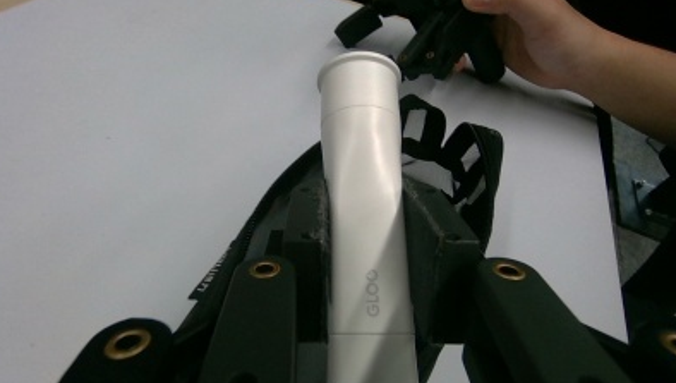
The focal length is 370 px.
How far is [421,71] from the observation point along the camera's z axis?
0.895ft

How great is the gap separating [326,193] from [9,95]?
0.281 metres

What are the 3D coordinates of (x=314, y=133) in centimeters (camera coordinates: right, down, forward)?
(-1.7, -4.3, 27.4)

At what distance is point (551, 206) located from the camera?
26.3 cm

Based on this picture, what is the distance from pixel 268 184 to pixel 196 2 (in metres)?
0.254

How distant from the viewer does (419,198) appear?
0.093 m

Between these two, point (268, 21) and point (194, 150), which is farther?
point (268, 21)

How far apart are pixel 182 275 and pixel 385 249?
0.447 ft

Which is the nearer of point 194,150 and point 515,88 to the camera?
point 194,150

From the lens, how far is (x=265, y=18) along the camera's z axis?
1.222 feet

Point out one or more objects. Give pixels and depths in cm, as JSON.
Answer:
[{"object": "white tube", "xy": [366, 229], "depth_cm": 9.7}]

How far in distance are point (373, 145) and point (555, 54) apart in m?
0.253

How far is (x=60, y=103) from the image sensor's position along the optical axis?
10.09 inches

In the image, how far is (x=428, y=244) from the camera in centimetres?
8.0

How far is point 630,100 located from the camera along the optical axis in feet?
0.970

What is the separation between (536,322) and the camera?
58 mm

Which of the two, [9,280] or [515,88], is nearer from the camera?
[9,280]

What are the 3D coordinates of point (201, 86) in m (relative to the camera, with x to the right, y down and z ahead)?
(-0.108, -0.083, 0.289)
